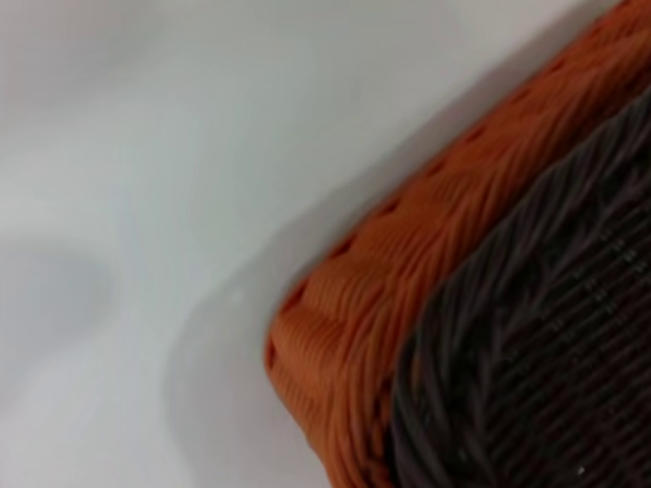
<question>How far is the spot at x=9, y=342 from me, looking through this camera, in centimeters? Reply in plain English.</question>
<answer>It's roughly 22.3 cm from the lens.</answer>
<question>Give me the range from the camera to the spot at x=130, y=262. Measure in centimeters. Reply in plain English.</question>
<answer>Approximately 23.6 cm.</answer>
<question>What's the z-distance of the spot at x=112, y=141 from the camera, in centimeters? Reply in plain English.</question>
<answer>Estimated at 22.5 cm.</answer>
<question>I'm checking: the spot at x=33, y=351 further than 10 cm from the camera? Reply YES or NO.</question>
<answer>YES.</answer>
